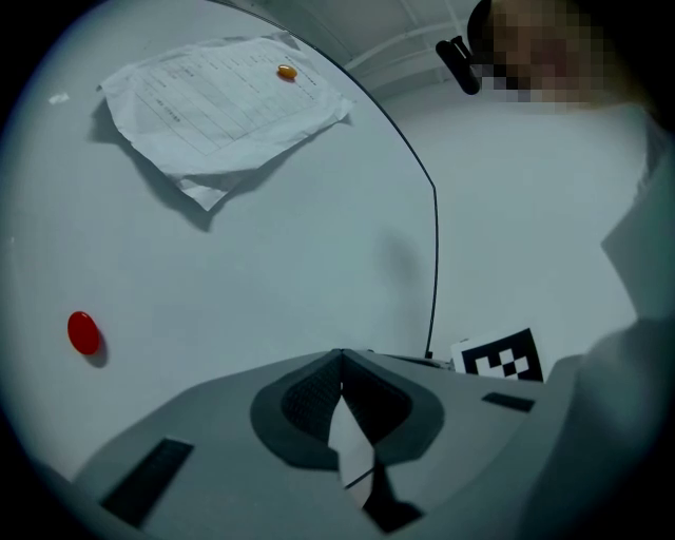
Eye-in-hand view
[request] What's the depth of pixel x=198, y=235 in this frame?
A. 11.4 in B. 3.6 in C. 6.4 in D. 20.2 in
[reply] B. 3.6 in
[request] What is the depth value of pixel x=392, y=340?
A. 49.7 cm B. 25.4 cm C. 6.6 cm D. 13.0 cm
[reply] B. 25.4 cm
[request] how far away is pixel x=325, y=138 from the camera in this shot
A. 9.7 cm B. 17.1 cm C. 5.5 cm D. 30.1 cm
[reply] B. 17.1 cm
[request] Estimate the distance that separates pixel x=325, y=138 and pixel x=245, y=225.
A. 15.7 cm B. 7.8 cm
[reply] A. 15.7 cm
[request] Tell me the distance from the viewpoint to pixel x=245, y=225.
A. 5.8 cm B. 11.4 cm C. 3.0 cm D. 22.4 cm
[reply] B. 11.4 cm
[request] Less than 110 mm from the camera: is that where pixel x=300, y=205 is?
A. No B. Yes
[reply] A. No
